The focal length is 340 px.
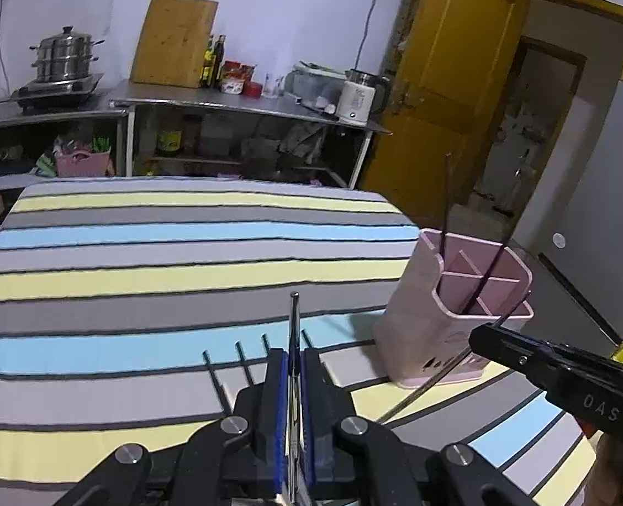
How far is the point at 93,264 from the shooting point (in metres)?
0.359

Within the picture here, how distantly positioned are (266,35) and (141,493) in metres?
1.776

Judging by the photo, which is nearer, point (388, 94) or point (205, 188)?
point (205, 188)

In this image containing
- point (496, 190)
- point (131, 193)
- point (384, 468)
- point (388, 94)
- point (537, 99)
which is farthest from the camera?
point (496, 190)

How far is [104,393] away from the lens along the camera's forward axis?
238 mm

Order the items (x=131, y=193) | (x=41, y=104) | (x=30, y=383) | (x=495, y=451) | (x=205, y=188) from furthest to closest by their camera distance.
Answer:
(x=41, y=104) > (x=205, y=188) > (x=131, y=193) > (x=495, y=451) > (x=30, y=383)

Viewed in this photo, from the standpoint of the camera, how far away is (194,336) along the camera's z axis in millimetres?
325

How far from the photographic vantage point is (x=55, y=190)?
18.27 inches

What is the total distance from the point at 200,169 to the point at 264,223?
1.207 meters

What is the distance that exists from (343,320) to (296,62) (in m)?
1.574

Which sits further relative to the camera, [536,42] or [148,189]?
[536,42]

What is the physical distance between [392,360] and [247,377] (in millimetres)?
158

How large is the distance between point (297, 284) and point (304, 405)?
1.146ft

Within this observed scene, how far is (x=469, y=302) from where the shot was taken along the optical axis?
1.106ft

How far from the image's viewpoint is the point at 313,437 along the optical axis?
7.6 centimetres

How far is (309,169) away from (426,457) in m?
1.738

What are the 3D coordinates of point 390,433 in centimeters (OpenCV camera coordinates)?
(2.0, 4.5, 7.5)

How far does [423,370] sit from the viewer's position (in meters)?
0.334

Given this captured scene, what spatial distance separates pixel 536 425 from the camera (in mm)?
328

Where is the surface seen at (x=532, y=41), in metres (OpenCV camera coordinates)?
(2.154, -2.070, 2.272)

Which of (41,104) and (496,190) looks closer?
(41,104)

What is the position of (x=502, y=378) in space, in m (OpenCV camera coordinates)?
(0.263, 0.166, 0.387)

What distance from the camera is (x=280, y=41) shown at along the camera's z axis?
1456mm
